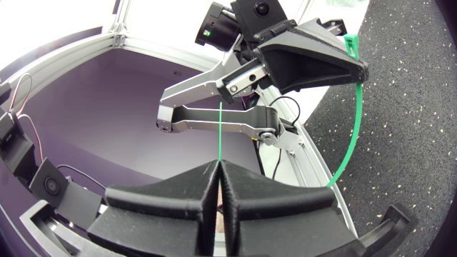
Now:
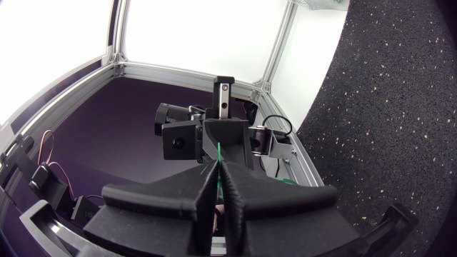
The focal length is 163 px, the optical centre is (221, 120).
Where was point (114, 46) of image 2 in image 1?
[118, 15]
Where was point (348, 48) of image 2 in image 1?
[365, 42]
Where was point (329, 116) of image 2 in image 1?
[343, 108]
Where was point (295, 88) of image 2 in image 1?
hidden
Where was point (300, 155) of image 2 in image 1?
[308, 147]
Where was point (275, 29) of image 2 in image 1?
hidden
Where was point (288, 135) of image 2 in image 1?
[296, 124]
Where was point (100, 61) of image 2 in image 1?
[101, 28]
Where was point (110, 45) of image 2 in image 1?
[114, 14]
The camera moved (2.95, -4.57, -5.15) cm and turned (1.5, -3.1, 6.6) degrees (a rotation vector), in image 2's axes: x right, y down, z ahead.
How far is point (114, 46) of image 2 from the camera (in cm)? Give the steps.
In image 1: (118, 15)
Lens distortion: too large to triangulate
Estimated depth ≈ 59.1 cm
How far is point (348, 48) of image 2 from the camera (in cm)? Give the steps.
In image 1: (365, 42)
Lens distortion: too large to triangulate
Estimated depth ≈ 27.8 cm
